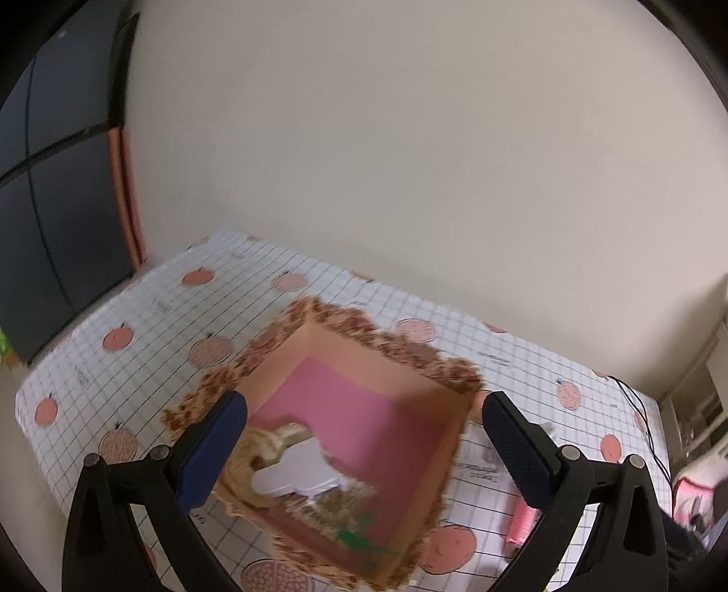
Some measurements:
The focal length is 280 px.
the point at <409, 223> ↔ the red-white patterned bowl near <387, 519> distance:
not in the image
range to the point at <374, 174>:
522 millimeters
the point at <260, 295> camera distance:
504 millimeters
